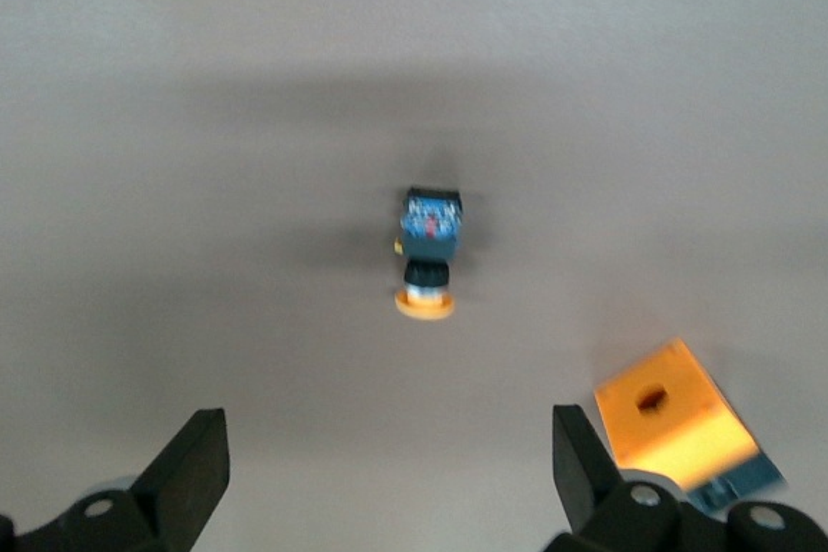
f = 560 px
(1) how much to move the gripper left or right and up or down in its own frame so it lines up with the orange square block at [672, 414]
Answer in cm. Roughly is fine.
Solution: You'd move 16 cm to the right and 8 cm down.
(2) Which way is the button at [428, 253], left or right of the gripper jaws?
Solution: Confirmed: right.
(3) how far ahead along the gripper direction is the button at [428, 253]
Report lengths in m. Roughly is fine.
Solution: That'd be 0.18 m.
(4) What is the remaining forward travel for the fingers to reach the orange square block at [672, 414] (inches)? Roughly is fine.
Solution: Around 6 in forward.
